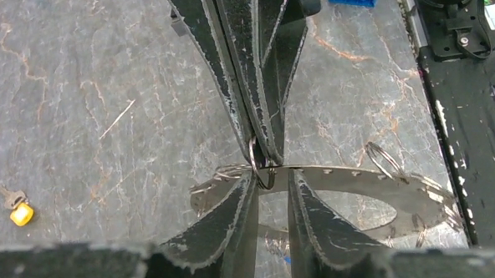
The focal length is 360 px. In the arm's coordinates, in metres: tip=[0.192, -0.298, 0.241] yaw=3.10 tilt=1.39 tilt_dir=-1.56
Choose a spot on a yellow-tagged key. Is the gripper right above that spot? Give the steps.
Yellow-tagged key: pixel (21, 215)
Going straight down, the gripper lands at: (271, 178)
Error right in the picture ≈ -0.361 m
Error up in the picture ≈ 0.063 m, after correcting for the viewing angle (in raw pixels, the point is below the landing spot)
Picture right, in the arm's axes = (cos(yaw), sin(yaw)) = (cos(3.10), sin(3.10)) = (-0.999, 0.042)
Picture up, in the arm's axes = (-sin(yaw), cos(yaw)) = (-0.042, -0.999)
Move = error right * picture right + error up * picture up = -0.361 * (-0.999, 0.042) + 0.063 * (-0.042, -0.999) = (0.358, -0.078) m
New position = tip + move = (0.192, -0.298) + (0.358, -0.078) = (0.550, -0.376) m
Length of the move = sqrt(0.358^2 + (-0.078)^2) = 0.366 m
Lined up (within 0.02 m)? 0.366 >= 0.02, so no
